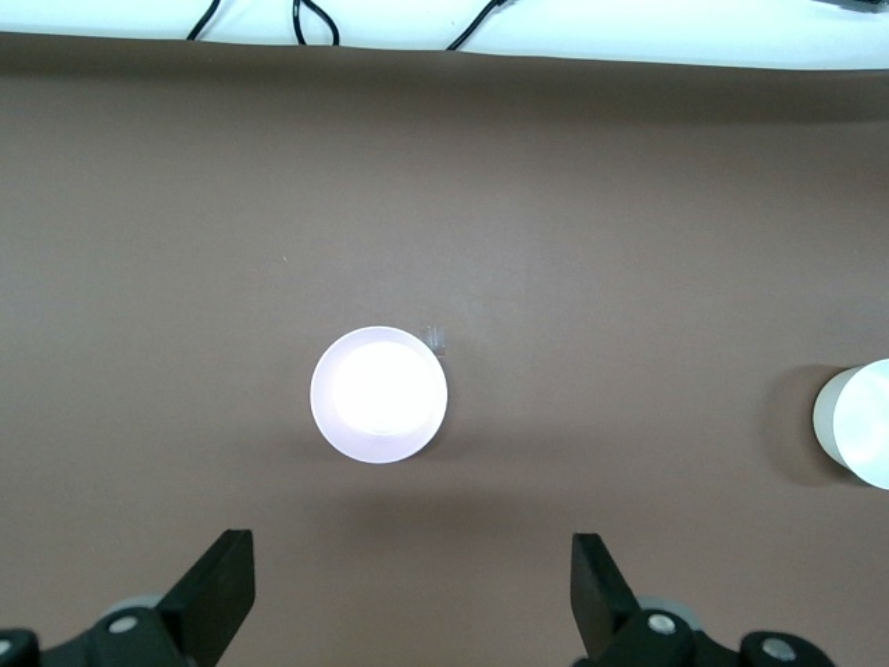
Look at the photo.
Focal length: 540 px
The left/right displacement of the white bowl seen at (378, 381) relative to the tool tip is 6 cm left.
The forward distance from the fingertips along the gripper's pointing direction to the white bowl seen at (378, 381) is 35 cm.
